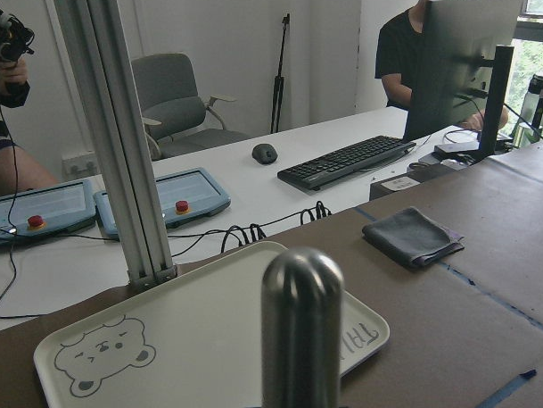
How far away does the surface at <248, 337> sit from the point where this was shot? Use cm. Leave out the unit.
52.3
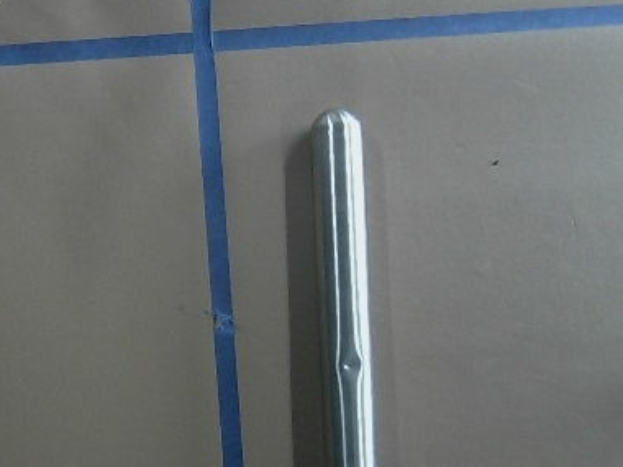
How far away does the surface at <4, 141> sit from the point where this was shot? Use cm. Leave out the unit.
35.1
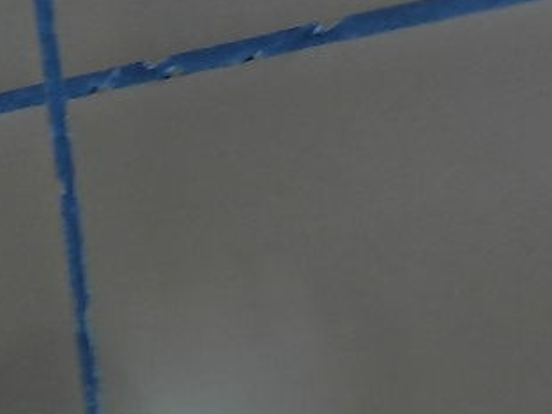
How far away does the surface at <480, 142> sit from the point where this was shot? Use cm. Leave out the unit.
32.1
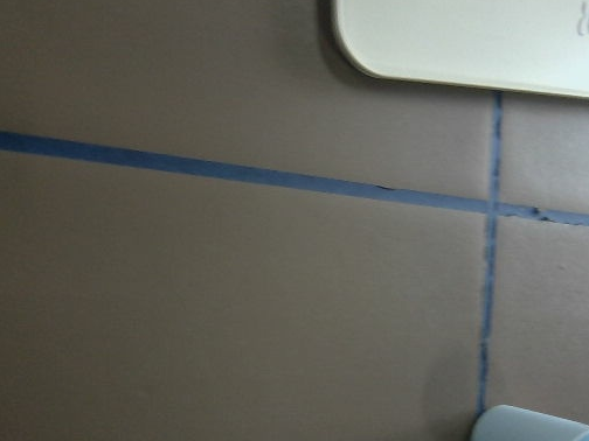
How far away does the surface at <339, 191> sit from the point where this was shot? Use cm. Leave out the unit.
37.0
